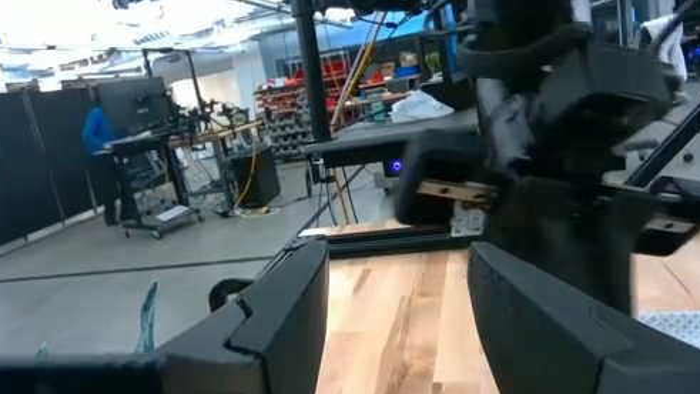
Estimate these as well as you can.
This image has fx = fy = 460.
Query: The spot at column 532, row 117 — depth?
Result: 0.222m.
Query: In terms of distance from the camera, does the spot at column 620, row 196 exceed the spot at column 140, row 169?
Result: No.
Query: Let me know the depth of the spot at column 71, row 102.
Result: 4.458m.
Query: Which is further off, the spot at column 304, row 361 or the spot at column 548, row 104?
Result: The spot at column 548, row 104.
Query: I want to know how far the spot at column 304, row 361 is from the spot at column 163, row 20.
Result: 5.497m.
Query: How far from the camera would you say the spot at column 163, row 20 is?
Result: 4.840m.
